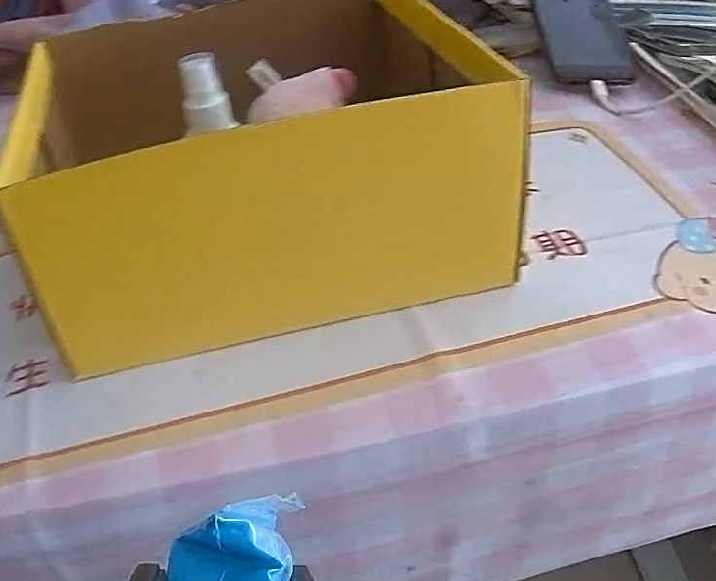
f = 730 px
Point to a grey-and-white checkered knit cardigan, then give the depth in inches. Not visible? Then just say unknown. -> unknown
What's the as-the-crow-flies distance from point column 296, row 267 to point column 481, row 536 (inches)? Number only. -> 7.0
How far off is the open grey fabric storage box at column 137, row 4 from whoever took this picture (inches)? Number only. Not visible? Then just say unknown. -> unknown
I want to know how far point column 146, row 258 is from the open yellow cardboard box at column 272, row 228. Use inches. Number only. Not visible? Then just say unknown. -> 2.3
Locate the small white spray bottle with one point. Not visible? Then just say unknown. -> column 205, row 96
